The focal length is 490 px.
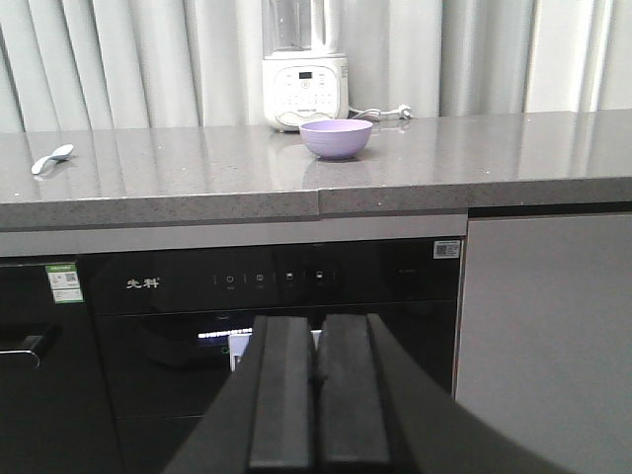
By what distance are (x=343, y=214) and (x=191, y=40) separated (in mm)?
790

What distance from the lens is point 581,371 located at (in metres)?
0.840

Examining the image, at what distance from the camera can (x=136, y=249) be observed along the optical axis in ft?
2.480

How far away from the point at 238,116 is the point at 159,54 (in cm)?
24.9

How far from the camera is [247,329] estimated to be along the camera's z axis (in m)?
0.793

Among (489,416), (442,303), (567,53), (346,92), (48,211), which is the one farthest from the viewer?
(567,53)

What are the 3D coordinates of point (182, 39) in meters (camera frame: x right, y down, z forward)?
(-0.340, -0.461, 1.255)

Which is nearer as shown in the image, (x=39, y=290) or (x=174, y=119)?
(x=39, y=290)

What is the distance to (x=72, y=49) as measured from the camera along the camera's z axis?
49.54 inches

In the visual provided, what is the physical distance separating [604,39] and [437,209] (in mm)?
856

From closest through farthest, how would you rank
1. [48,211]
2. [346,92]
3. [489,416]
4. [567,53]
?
1. [48,211]
2. [489,416]
3. [346,92]
4. [567,53]

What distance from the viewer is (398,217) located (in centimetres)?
74.4

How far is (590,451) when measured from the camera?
2.952ft

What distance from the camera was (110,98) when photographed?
1295 millimetres

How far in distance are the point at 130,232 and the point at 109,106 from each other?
0.704m

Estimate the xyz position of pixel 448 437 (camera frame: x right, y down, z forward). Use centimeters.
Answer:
(1.9, 3.1, 7.0)

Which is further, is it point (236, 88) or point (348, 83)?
point (236, 88)

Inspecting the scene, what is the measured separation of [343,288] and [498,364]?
300 mm

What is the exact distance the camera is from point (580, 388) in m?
0.852

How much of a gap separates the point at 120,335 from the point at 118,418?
166 mm

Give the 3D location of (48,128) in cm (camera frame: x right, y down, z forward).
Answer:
(-71.5, -24.6, 132.1)

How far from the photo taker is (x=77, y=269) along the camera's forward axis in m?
0.758

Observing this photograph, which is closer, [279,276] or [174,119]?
[279,276]
